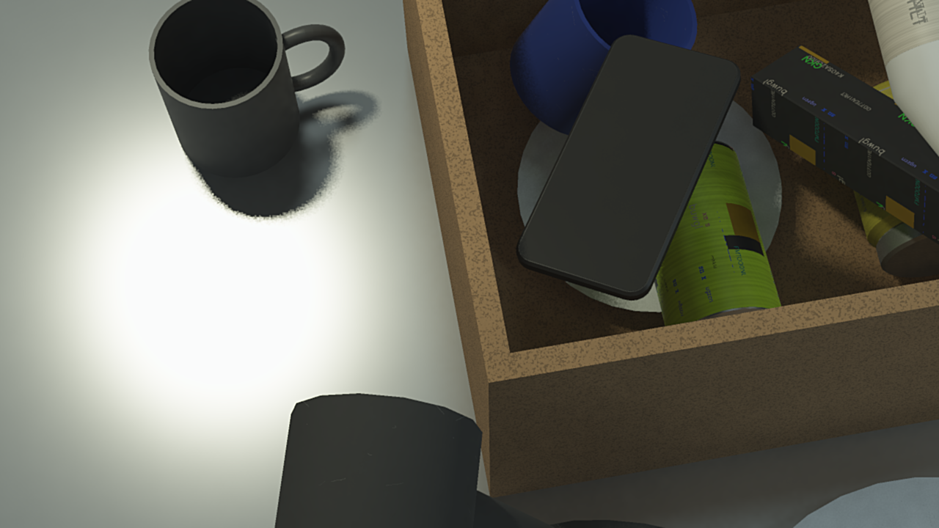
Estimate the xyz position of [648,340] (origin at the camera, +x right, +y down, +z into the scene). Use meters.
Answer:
(0.084, 0.036, 0.837)

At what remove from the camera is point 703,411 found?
0.943 metres

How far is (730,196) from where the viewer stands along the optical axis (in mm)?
1018

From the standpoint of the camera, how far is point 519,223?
109.6 centimetres

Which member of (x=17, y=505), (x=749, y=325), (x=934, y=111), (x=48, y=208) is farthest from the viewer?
(x=48, y=208)

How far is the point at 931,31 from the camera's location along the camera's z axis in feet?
3.031

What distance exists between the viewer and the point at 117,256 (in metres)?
1.095

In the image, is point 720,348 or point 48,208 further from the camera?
point 48,208

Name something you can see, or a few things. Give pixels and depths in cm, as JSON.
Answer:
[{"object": "mug", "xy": [227, 70], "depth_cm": 113.7}]

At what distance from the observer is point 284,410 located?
105.7 centimetres

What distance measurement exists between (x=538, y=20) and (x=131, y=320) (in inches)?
12.05

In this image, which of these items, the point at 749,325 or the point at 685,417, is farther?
the point at 685,417

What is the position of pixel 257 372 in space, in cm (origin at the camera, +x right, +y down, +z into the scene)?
(-12.7, 6.5, 106.6)

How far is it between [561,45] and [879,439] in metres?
0.300

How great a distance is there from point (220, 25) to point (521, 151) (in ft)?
0.661

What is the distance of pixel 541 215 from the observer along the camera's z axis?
916mm

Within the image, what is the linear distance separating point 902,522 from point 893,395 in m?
0.081

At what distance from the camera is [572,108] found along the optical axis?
1.015 metres
